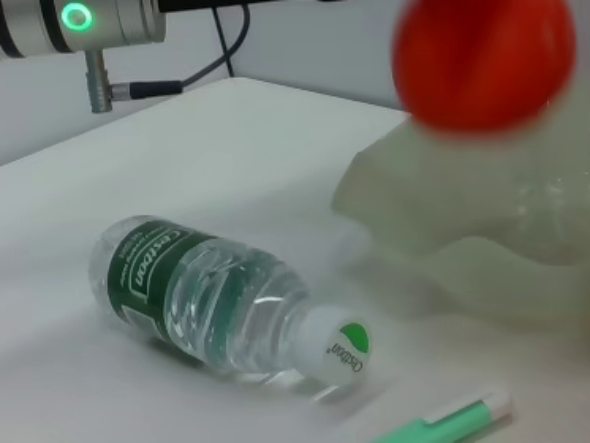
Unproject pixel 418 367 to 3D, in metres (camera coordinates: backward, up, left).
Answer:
(-0.444, -0.066, -0.056)

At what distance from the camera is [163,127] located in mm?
877

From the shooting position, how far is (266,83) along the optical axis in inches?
36.90

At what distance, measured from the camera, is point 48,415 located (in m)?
0.476

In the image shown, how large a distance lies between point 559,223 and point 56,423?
0.931 ft

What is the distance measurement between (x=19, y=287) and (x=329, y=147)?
253 millimetres

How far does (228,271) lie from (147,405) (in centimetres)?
7.8

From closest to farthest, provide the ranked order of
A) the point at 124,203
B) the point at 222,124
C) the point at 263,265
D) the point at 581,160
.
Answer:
the point at 263,265 < the point at 581,160 < the point at 124,203 < the point at 222,124

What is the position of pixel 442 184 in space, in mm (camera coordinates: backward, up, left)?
(-548, 21, -83)

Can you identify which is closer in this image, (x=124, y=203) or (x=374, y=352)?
(x=374, y=352)

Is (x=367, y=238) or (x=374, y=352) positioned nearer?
(x=374, y=352)

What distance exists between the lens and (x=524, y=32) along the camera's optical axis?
1.376 feet

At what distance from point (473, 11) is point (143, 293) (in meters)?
0.208

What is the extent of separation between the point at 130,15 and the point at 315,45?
17.32 inches

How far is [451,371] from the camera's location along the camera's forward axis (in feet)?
1.429

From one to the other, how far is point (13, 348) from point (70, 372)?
0.057 m

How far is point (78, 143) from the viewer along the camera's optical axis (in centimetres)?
89.1

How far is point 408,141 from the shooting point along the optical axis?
549 millimetres

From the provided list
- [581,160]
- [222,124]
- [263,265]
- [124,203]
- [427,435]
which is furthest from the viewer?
[222,124]

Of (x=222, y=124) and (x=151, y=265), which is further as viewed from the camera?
(x=222, y=124)

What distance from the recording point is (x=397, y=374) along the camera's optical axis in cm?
44.2

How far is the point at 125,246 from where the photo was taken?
50.2cm

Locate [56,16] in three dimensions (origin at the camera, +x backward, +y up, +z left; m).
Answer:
(-0.415, 0.091, 0.105)
